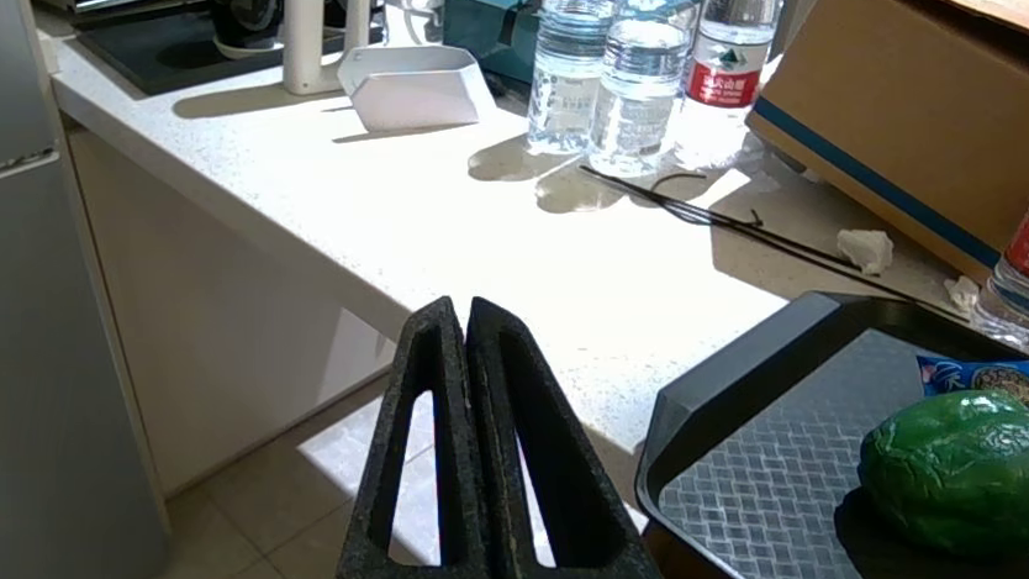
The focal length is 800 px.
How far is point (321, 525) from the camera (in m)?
1.444
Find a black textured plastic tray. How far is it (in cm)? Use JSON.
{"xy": [787, 482], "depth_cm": 45.3}
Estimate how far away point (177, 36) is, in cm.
99.0
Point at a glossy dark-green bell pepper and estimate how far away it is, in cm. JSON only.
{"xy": [970, 488], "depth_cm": 40.1}
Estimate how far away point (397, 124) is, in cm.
80.2
